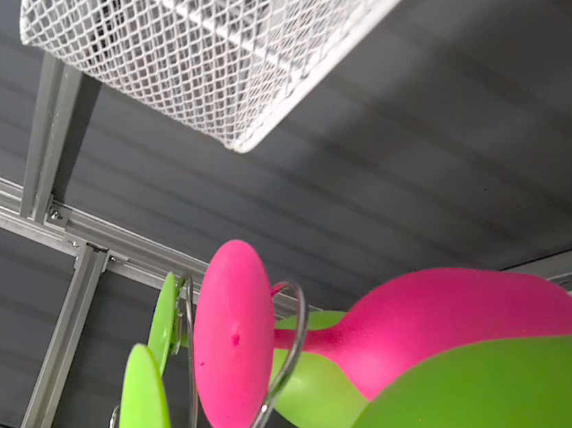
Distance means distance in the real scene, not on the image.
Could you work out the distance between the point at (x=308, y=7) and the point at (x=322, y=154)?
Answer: Around 26.8 cm, point to point.
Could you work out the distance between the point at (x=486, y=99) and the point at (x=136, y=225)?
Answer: Around 41.1 cm, point to point.
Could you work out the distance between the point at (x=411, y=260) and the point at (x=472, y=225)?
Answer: Around 9.1 cm, point to point.
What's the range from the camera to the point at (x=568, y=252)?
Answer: 49.3 cm from the camera.
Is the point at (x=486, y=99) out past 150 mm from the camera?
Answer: Yes.
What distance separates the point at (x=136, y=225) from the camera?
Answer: Around 58.8 cm.
